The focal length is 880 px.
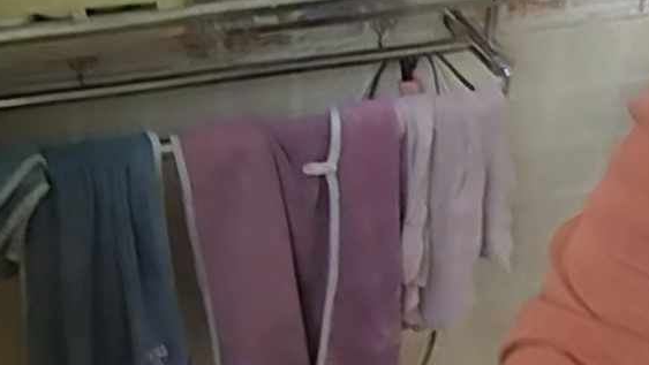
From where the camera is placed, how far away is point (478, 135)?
0.846m

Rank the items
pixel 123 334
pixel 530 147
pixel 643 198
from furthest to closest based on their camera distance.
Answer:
pixel 530 147 → pixel 123 334 → pixel 643 198

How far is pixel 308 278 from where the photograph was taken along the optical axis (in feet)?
2.861

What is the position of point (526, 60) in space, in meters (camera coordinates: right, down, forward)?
(0.211, -0.128, 0.931)

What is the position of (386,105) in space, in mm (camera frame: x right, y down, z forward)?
(55, -68, 779)

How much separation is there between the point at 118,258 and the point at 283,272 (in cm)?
16.3

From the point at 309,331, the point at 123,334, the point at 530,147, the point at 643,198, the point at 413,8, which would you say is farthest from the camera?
the point at 530,147

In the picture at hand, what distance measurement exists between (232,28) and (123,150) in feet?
0.449

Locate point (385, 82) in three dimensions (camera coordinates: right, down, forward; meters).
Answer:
(0.060, -0.099, 0.869)

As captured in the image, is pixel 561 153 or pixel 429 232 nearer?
pixel 429 232

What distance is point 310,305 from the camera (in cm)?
89.2

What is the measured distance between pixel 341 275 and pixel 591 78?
0.364 m

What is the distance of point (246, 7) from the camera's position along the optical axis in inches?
26.45

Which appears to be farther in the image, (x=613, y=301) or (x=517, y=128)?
(x=517, y=128)

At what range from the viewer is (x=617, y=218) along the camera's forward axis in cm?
26.1

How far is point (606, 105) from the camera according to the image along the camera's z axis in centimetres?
99.6

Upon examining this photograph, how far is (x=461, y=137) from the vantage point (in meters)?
0.835

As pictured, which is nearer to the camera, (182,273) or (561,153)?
(182,273)

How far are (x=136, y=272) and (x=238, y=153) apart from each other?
149 mm

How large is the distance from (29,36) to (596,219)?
20.34 inches

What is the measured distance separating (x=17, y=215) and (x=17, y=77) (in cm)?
12.6

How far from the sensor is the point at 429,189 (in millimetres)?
832

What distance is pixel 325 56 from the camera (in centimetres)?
80.7
